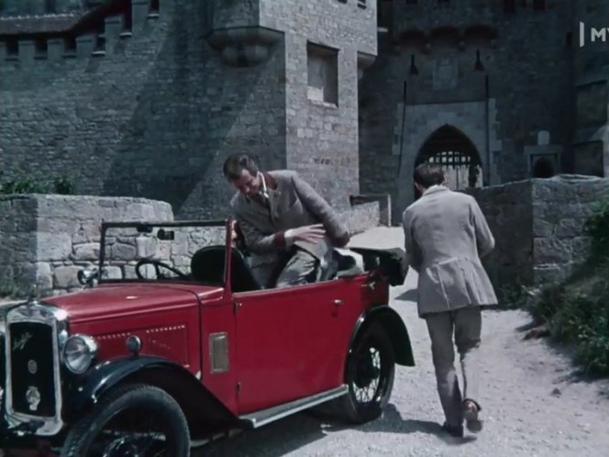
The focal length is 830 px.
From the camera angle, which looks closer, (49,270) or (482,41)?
(49,270)

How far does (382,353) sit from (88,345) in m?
2.61

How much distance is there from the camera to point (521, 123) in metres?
22.4

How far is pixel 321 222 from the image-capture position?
216 inches

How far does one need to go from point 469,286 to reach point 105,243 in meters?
2.34

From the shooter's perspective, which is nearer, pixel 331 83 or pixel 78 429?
pixel 78 429

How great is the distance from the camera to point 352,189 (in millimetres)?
19640

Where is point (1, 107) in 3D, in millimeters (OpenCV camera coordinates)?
(-7241, -2881, 19832)

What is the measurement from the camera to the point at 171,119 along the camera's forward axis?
18517 mm

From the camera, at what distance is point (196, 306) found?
4352mm

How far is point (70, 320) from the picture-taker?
3.90 meters

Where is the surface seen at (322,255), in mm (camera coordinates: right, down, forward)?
(117, 176, 5414)

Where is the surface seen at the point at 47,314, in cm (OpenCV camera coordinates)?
(-122, 41, 393)

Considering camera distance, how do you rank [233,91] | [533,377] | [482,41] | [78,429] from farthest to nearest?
[482,41]
[233,91]
[533,377]
[78,429]

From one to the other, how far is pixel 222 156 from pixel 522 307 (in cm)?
1032

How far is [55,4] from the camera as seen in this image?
88.6 feet

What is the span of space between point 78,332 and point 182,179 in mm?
14684

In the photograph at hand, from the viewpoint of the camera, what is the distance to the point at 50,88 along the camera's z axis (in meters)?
19.6

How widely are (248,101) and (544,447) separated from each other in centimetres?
1372

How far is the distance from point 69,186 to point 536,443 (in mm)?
15873

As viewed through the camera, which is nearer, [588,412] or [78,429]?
[78,429]

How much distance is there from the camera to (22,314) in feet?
13.3

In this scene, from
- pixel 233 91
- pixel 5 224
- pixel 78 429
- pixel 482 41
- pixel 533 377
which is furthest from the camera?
pixel 482 41
